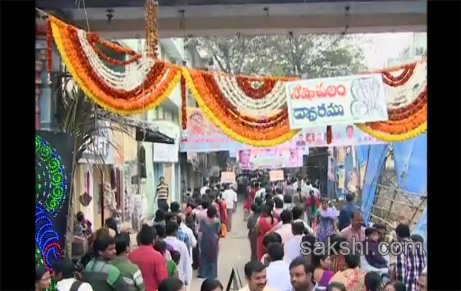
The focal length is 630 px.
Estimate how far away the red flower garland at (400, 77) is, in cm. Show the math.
Edge pixels: (381, 73), (416, 64)
Physical size ≈ 34.0 cm
Apparent size = √((416 − 381)² + (73 − 64)²) = 36 px
Distance from the camera = focal length × physical size ÷ apparent size = 630 × 34.0 ÷ 36 = 595.0 cm
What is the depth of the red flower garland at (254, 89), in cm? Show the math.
Edge pixels: (236, 80), (276, 82)
Physical size ≈ 38.3 cm
Apparent size = √((276 − 236)² + (82 − 80)²) = 40 px
Distance from the camera = focal length × physical size ÷ apparent size = 630 × 38.3 ÷ 40 = 603.2 cm
